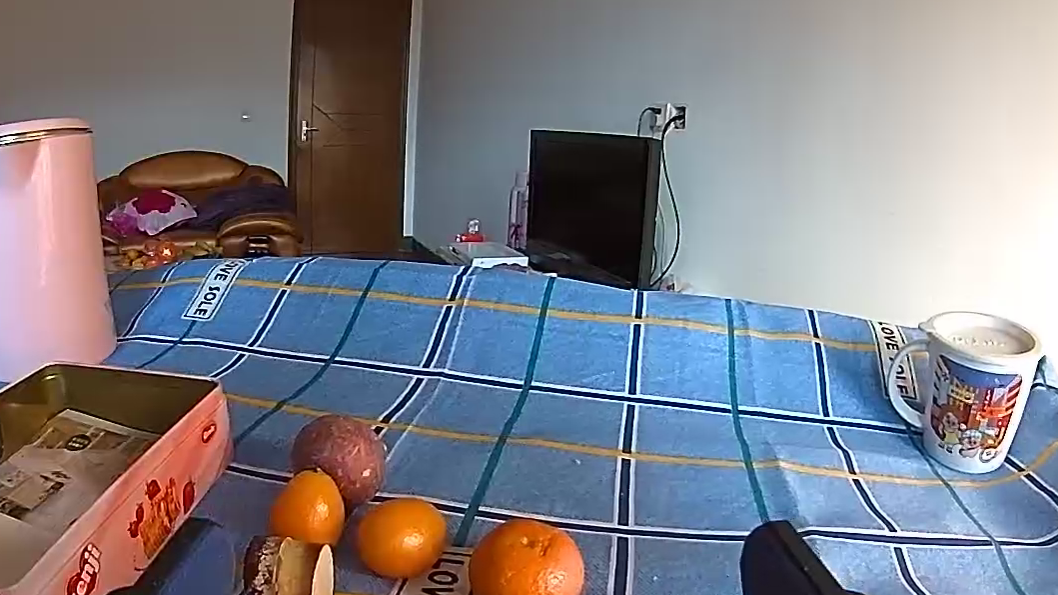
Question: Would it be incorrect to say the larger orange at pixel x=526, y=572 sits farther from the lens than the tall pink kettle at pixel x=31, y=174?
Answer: yes

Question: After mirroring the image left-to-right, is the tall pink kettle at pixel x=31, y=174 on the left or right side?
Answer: right

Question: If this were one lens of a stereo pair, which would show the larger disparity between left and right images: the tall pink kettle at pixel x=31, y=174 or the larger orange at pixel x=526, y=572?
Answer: the larger orange

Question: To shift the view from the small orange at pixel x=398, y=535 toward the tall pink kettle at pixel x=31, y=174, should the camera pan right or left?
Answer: left

